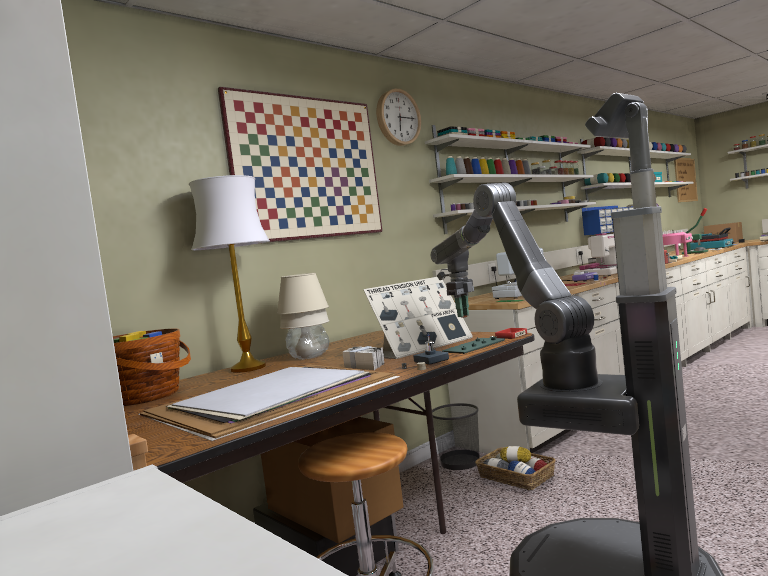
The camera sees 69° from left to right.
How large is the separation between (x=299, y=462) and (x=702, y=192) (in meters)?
6.10

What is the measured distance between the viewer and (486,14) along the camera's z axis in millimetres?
2622

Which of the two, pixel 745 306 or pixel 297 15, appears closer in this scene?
pixel 297 15

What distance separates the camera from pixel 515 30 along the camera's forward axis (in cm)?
287.1

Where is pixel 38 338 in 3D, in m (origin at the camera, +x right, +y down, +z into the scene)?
(-0.450, 0.066, 0.725)

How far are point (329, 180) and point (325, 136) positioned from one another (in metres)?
0.21

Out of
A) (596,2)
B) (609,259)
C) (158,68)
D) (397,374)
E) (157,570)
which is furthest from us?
(609,259)

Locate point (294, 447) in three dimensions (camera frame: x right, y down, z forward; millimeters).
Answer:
(-329, 587, 2049)

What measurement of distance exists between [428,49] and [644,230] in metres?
2.06

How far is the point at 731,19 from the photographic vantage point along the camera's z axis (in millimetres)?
3103

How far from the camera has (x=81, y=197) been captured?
76.5cm

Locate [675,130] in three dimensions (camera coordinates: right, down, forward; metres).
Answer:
(3.022, -1.633, 5.775)

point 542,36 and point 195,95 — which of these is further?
point 542,36

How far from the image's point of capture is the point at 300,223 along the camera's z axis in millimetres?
2589

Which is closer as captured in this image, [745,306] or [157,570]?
[157,570]

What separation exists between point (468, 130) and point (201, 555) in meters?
3.03

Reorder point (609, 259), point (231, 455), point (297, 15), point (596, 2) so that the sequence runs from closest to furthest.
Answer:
point (231, 455), point (297, 15), point (596, 2), point (609, 259)

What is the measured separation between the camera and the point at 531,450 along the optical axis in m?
3.01

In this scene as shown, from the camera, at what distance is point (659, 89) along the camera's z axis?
14.999 feet

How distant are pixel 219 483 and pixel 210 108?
156.3cm

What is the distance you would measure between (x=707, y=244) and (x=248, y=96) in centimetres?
454.8

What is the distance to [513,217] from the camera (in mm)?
1649

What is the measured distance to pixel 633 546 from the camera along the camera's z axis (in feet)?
5.27
